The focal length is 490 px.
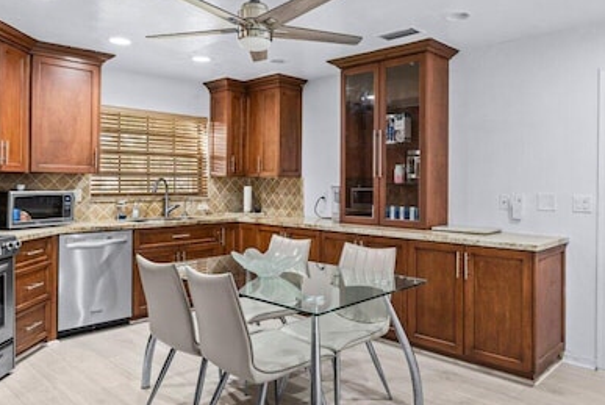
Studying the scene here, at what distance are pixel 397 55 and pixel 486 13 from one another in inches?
37.6

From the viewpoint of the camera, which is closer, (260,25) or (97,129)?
(260,25)

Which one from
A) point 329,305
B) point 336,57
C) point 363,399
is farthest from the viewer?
point 336,57

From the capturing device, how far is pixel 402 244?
12.5 feet

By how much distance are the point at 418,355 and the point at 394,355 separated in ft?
0.62

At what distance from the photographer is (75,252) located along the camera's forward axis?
4060 mm

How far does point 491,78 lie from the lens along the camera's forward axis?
3899mm

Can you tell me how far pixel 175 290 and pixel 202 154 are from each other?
330cm

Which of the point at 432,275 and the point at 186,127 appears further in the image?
the point at 186,127

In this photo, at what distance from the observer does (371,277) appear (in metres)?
2.87

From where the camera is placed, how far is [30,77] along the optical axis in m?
3.98

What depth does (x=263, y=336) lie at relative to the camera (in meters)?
2.71

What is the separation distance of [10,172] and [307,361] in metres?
3.25

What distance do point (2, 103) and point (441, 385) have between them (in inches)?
145

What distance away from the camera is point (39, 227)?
3.95m

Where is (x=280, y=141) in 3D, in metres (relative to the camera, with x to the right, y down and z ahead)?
(-0.23, -0.66, 5.26)

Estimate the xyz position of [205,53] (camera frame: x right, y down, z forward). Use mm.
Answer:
(-835, -1294, 4255)

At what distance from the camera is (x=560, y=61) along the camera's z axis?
11.6ft

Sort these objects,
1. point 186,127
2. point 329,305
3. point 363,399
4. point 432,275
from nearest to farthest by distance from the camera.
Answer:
point 329,305
point 363,399
point 432,275
point 186,127

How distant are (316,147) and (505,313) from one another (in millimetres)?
2722

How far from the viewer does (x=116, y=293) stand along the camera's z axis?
4347mm

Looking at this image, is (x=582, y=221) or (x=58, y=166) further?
(x=58, y=166)

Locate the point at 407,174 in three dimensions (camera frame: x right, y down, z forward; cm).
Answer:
(89, -24, 414)
